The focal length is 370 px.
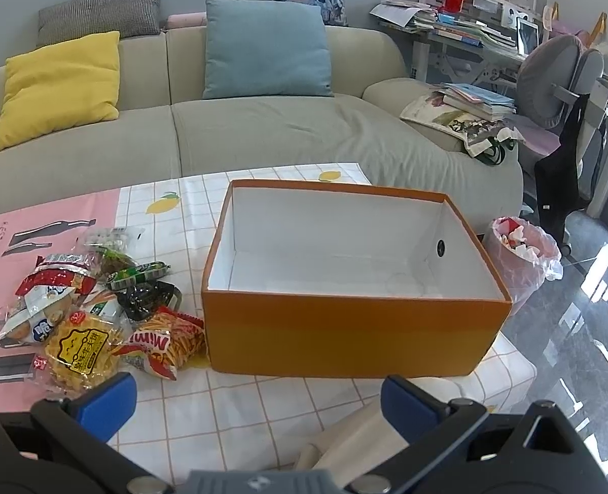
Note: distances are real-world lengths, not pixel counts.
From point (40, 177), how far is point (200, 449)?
770 millimetres

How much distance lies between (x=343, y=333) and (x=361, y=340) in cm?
2.1

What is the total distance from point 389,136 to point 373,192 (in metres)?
0.582

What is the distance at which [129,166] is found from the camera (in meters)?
0.788

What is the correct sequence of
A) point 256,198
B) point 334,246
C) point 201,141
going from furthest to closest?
1. point 201,141
2. point 334,246
3. point 256,198

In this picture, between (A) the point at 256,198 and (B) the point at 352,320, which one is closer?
(B) the point at 352,320

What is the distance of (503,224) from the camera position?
1053 millimetres

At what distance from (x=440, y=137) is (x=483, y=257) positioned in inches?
31.37

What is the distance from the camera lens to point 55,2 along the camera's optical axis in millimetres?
1061

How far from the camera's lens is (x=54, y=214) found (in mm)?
616

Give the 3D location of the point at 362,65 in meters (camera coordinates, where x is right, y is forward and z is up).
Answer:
(0.255, 1.446, 0.752)

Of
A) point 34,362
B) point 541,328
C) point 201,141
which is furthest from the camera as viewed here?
point 541,328

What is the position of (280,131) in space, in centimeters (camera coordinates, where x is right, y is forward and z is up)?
(-5.5, 95.1, 29.9)

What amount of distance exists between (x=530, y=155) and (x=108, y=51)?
1.500 metres

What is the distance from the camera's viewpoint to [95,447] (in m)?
0.060

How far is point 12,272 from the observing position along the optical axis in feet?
1.561

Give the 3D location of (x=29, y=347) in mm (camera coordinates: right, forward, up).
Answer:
(-335, 368, -117)

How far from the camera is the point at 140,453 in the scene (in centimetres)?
29.1

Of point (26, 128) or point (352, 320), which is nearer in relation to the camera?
point (352, 320)

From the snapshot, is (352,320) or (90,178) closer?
(352,320)

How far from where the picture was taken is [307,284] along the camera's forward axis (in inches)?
19.76

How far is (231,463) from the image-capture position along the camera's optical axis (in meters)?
0.298

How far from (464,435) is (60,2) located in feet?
5.791
